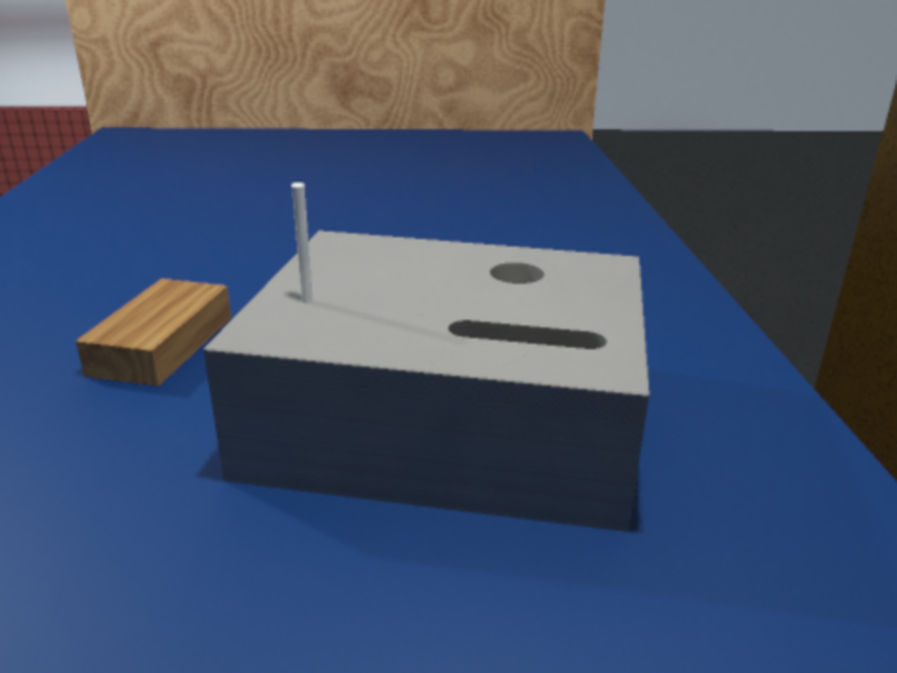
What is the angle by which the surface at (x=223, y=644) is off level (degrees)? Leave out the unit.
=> 0
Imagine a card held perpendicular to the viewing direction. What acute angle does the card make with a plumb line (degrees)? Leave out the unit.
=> 28
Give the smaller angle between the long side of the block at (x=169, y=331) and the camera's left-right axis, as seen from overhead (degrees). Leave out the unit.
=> 77
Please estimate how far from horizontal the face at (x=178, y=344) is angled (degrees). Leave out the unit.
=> 90
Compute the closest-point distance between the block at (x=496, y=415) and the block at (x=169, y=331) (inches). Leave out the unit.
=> 2.5
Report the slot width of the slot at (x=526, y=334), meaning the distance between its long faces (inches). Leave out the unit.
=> 0.6
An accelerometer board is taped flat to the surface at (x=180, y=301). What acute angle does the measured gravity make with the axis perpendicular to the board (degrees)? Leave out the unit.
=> 0
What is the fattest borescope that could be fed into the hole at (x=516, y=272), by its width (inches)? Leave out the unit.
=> 1.1
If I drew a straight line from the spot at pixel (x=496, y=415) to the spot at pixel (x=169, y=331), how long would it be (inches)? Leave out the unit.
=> 8.1
